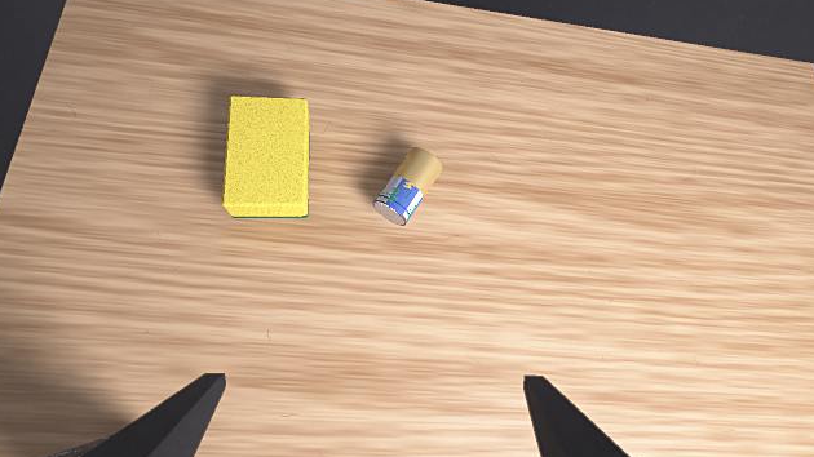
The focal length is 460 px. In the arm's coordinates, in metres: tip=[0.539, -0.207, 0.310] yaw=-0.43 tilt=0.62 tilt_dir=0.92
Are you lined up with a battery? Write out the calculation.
Battery: at (407, 186)
Going straight down, the gripper lands at: (351, 364)
Gap right in the image ≈ 0.038 m
Gap up in the image ≈ 0.140 m
Image right, in the arm's axes = (cos(yaw), sin(yaw)) = (cos(-0.43), sin(-0.43)) = (0.909, -0.417)
Image up, in the arm's axes = (-sin(yaw), cos(yaw)) = (0.417, 0.909)
Move = gap right · image right + gap up · image up = 0.038 · (0.909, -0.417) + 0.140 · (0.417, 0.909) = (0.093, 0.111) m
Target = tip + move = (0.539, -0.207) + (0.093, 0.111) = (0.632, -0.096) m
Distance to move = √(0.093² + 0.111²) = 0.145 m
Lined up (within 0.02 m)? 0.145 ≥ 0.02, so no
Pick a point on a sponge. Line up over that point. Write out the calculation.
Sponge: at (266, 158)
Going straight down, the gripper lands at: (351, 364)
Gap right in the image ≈ -0.074 m
Gap up in the image ≈ 0.155 m
Image right, in the arm's axes = (cos(yaw), sin(yaw)) = (cos(-0.43), sin(-0.43)) = (0.909, -0.417)
Image up, in the arm's axes = (-sin(yaw), cos(yaw)) = (0.417, 0.909)
Move = gap right · image right + gap up · image up = -0.074 · (0.909, -0.417) + 0.155 · (0.417, 0.909) = (-0.003, 0.172) m
Target = tip + move = (0.539, -0.207) + (-0.003, 0.172) = (0.536, -0.035) m
Distance to move = √((-0.003)² + 0.172²) = 0.172 m
Lined up before moving (within 0.02 m)? 0.172 ≥ 0.02, so no
